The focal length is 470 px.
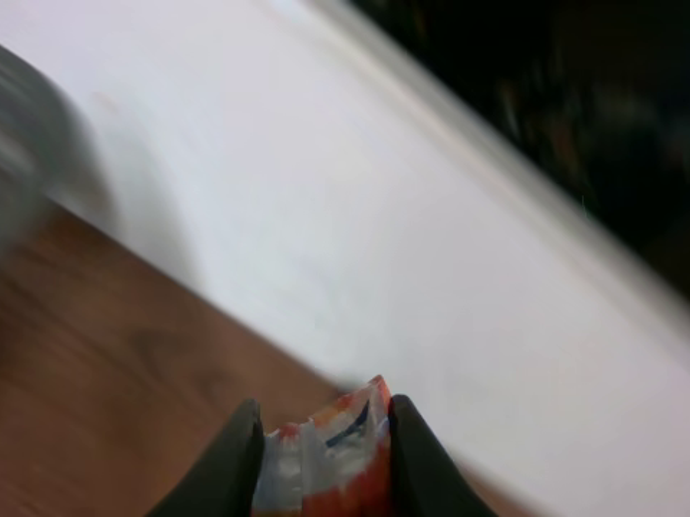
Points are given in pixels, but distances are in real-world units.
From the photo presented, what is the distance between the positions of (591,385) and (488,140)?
32.3cm

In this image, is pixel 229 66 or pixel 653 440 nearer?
pixel 229 66

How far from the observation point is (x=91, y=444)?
0.433m

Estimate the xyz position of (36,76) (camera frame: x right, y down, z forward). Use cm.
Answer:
(-29.1, -17.2, 42.2)

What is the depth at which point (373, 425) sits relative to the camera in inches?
3.26

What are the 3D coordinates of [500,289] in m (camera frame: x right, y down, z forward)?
(0.164, 0.033, 0.504)

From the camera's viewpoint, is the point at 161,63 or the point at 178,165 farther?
the point at 178,165

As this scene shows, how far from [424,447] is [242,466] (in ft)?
0.091

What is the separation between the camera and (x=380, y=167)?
444 millimetres

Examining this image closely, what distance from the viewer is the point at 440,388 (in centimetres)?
61.4

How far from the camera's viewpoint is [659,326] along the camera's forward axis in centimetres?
51.5

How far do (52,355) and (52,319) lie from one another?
4.1 cm

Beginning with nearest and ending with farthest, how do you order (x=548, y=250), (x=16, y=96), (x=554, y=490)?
(x=16, y=96)
(x=548, y=250)
(x=554, y=490)

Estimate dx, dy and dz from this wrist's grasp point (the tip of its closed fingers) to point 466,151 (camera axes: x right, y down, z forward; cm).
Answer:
(11.6, -13.1, 33.5)

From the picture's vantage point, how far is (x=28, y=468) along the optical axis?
0.390 m

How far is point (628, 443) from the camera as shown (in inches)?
23.99

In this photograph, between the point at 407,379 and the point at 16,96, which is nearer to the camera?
the point at 16,96

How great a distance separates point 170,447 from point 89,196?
300 mm

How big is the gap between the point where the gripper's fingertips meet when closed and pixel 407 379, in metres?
0.543

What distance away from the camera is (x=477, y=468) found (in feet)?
2.319

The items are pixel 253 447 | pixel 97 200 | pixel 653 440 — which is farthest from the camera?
pixel 653 440

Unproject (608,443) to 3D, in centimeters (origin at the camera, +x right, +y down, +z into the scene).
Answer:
(33.9, 23.8, 61.6)

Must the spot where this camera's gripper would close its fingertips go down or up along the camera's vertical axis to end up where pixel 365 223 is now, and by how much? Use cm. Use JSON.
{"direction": "up", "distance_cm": 7.0}

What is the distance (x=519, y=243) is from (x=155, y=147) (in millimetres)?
381

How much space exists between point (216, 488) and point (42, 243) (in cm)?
55.9

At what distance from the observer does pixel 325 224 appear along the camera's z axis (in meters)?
0.494

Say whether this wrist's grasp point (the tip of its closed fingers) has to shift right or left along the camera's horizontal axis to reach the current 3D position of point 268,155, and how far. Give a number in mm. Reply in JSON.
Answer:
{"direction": "left", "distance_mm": 70}
